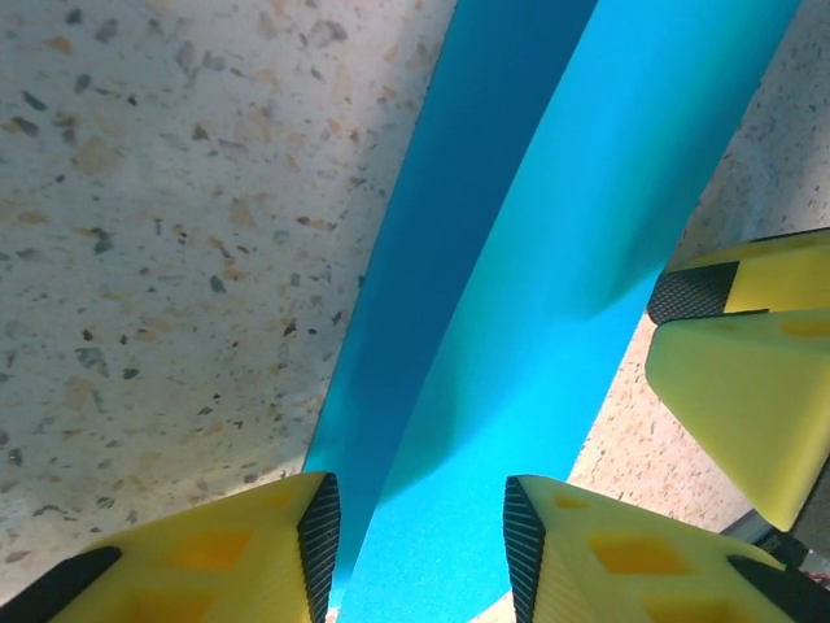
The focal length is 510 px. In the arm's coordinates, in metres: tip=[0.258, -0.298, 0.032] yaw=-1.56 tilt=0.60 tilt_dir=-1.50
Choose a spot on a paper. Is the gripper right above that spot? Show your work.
Paper: at (519, 260)
Where the gripper would land: (408, 481)
Gap right in the image ≈ 0.023 m
Gap up in the image ≈ 0.040 m
Image right, in the arm's axes = (cos(yaw), sin(yaw)) = (cos(-1.56), sin(-1.56)) = (0.011, -1.000)
Image up, in the arm's axes = (-sin(yaw), cos(yaw)) = (1.000, 0.011)
Move = gap right * image right + gap up * image up = 0.023 * (0.011, -1.000) + 0.040 * (1.000, 0.011) = (0.040, -0.023) m
Target = tip + move = (0.258, -0.298) + (0.040, -0.023) = (0.298, -0.321) m
Distance to move = sqrt(0.040^2 + (-0.023)^2) = 0.046 m
Lined up (within 0.02 m)? 0.046 >= 0.02, so no
